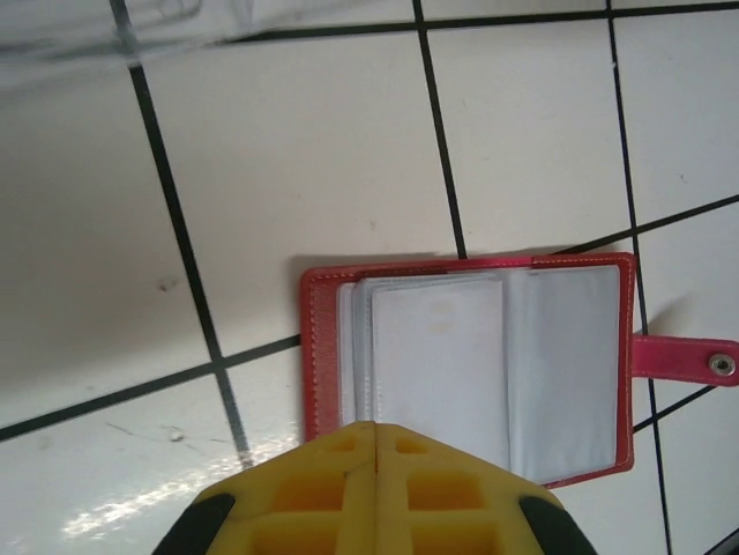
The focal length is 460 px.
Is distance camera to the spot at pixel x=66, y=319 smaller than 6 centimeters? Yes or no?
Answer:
No
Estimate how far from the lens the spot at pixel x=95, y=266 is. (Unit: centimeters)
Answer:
Roughly 13.3 centimeters
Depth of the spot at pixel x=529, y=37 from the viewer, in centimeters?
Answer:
Roughly 18.7 centimeters
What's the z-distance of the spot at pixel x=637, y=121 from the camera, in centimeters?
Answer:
Roughly 21.6 centimeters
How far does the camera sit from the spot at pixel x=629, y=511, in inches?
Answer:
Roughly 9.3 inches
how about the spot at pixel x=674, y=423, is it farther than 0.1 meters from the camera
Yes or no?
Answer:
Yes
